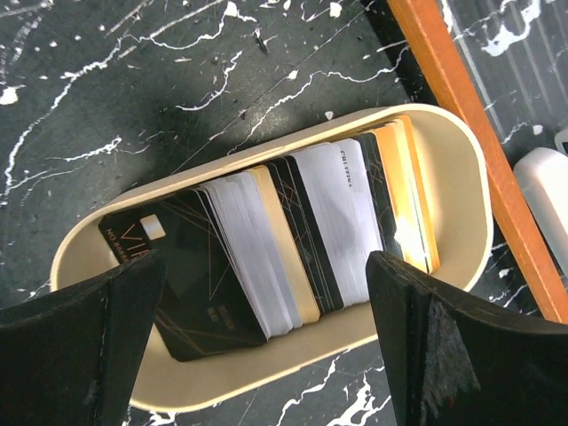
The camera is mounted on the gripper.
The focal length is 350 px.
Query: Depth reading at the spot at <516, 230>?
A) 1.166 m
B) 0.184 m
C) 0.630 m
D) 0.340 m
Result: B
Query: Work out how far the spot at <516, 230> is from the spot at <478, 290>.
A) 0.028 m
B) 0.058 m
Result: B
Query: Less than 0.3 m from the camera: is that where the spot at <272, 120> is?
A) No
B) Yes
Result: B
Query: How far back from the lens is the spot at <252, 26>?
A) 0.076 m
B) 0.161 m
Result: B
